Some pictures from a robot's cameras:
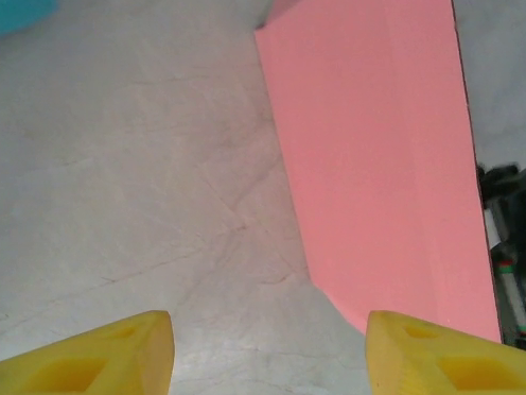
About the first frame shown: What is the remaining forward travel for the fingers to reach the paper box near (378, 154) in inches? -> ~4.6 in
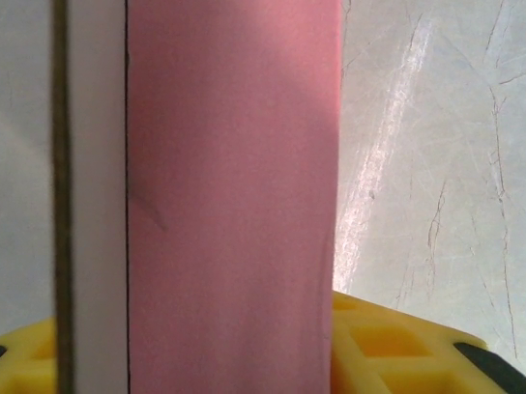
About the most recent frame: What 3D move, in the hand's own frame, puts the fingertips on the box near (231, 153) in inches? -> 0.0 in to the right, 1.9 in up, 0.7 in back
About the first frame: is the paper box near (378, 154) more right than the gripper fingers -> yes
